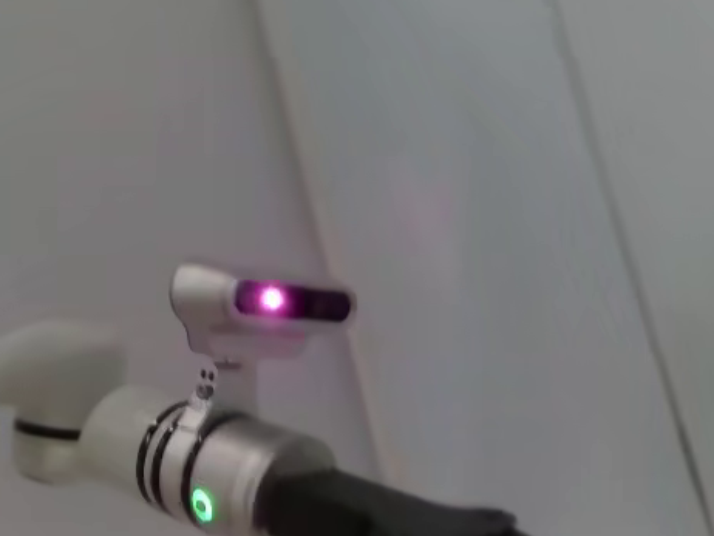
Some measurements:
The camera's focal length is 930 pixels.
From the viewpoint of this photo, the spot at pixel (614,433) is 77 cm away.
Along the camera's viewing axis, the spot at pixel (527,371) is 82 cm out.
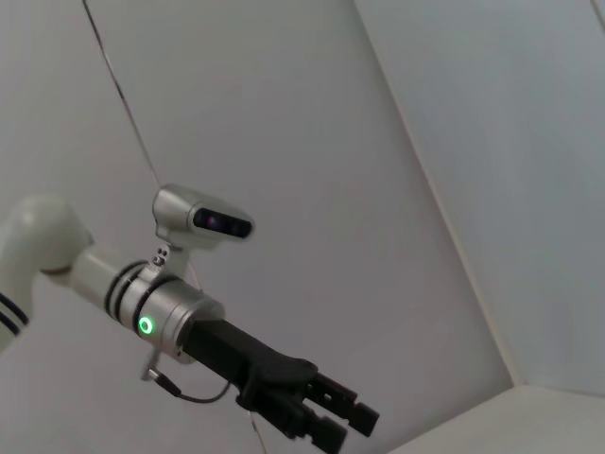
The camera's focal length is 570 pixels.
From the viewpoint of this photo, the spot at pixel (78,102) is 81 cm away.
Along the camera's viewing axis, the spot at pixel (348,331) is 86 cm out.
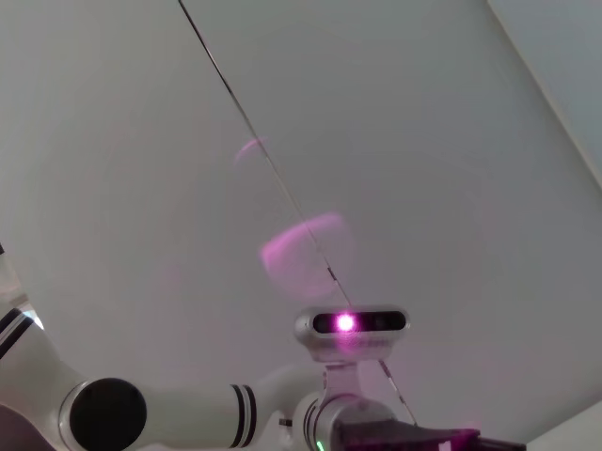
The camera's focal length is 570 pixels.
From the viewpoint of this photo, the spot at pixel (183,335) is 83 cm away.
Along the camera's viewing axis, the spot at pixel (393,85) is 82 cm out.
